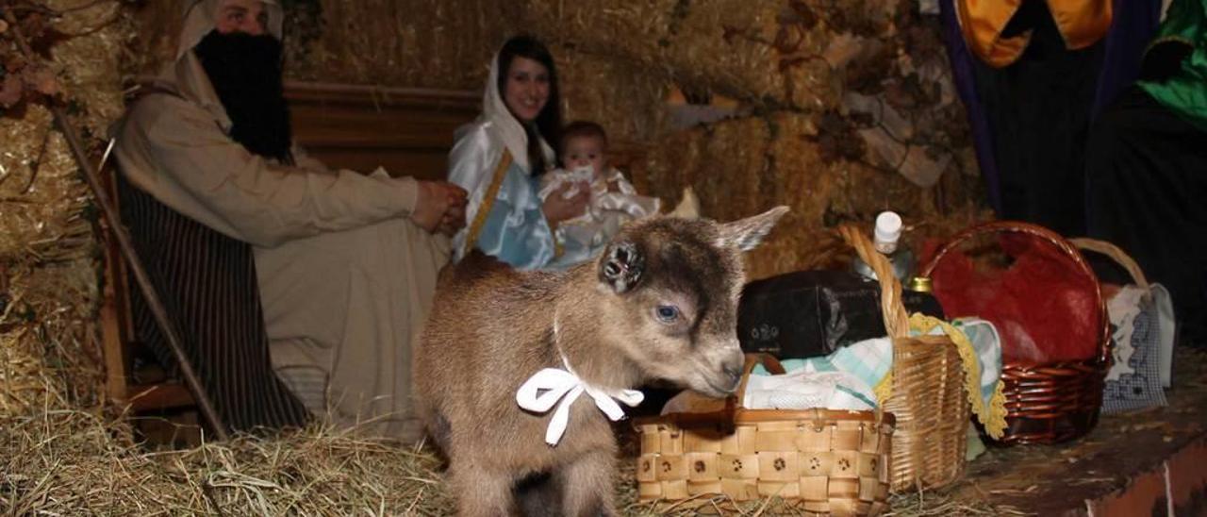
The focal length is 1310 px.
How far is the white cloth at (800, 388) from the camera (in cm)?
324.8
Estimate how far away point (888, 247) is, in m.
3.723
